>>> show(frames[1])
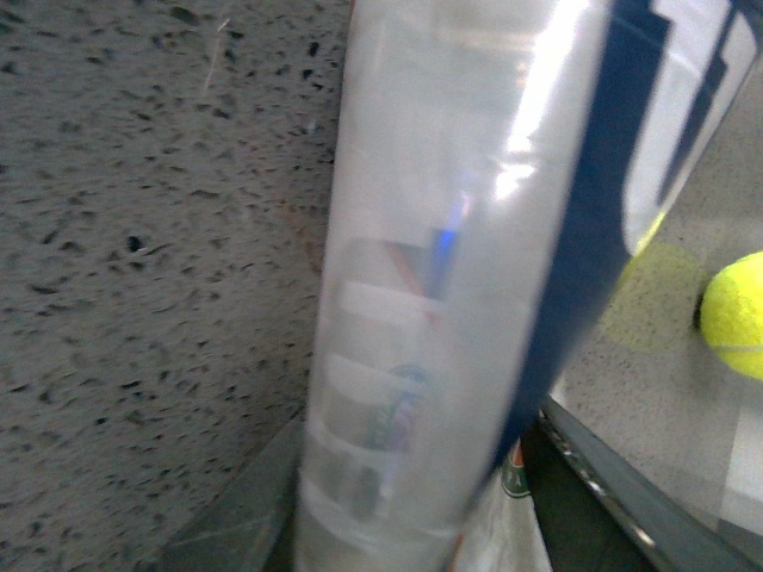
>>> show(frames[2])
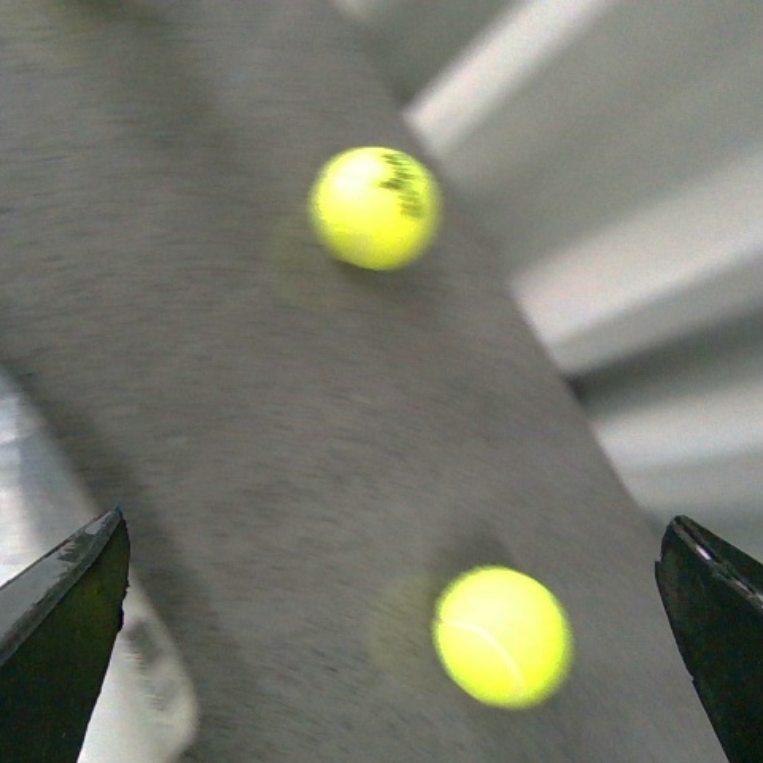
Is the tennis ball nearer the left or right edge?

Right

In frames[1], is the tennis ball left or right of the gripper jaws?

Right

